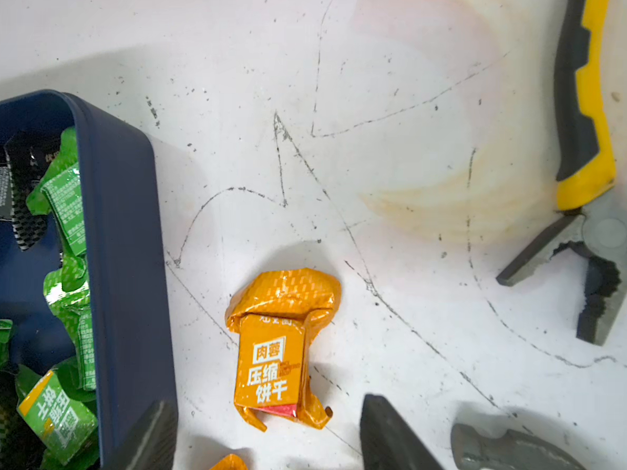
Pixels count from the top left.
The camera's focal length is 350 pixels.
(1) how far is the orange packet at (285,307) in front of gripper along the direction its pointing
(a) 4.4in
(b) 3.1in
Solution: b
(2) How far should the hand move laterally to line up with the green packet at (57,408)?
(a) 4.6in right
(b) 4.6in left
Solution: b
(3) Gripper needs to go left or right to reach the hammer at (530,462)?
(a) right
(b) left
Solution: a
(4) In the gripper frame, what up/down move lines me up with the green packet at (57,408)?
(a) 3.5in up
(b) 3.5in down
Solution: b
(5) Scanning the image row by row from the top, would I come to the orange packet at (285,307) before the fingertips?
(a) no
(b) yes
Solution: b
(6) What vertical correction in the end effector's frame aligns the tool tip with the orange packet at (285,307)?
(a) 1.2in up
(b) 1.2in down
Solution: b
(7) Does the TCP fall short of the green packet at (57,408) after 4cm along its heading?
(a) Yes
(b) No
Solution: a
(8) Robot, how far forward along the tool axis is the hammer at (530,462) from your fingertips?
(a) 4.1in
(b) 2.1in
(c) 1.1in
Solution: c
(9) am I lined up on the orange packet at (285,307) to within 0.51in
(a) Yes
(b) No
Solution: b
